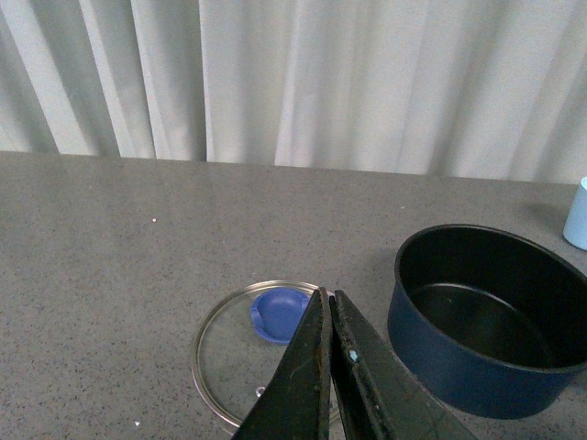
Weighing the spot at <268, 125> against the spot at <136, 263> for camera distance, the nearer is the spot at <136, 263>.
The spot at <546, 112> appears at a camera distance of 23 inches.
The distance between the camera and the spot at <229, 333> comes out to 14 inches.
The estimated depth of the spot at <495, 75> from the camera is 22 inches.
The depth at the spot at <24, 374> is 13 inches.
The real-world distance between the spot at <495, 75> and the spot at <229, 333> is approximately 21 inches.
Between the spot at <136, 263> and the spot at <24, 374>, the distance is 6 inches.
